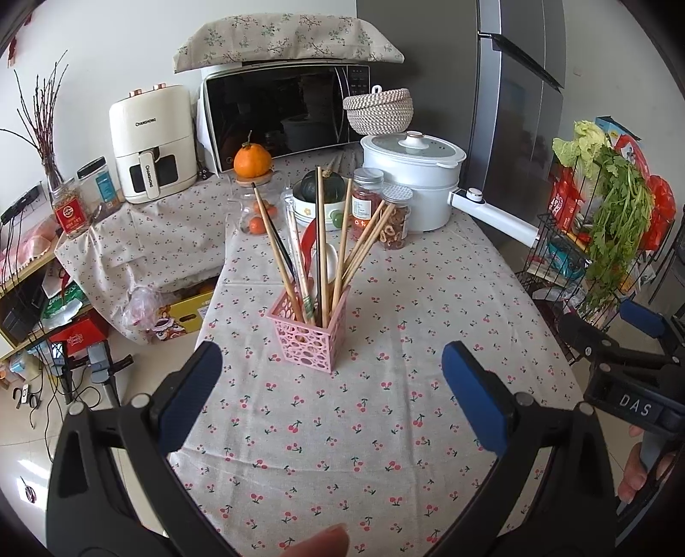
The photo places the point at <518, 324> at a depth of 359 mm.
From the camera, the point at <196, 267> is more distant than the point at <331, 52> by 181 mm.
Measured from the camera, the point at <446, 465> is 218 mm away.
The distance from the camera to the point at <426, 483> comes out to 205 mm.
The point at <307, 104> appears at a camera distance of 584 mm.
The point at <196, 267> and the point at <512, 154> sit about 1028 mm from each other.
The photo places the point at <512, 154> at a depth of 638 mm.
